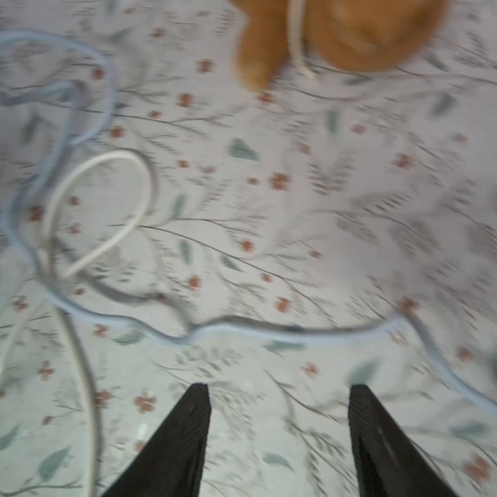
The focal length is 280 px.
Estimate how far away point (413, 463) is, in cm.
6.2
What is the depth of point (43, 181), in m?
0.278
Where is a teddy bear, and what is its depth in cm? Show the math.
Location: (363, 35)
Edge pixels: (239, 45), (422, 45)
Size in the image = 422 - 239 = 183 px
True size ≈ 14.7 cm
Distance = focal length · true size / size in the image = 280 · 14.7 / 183 = 22.5 cm
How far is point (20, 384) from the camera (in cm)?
23.6
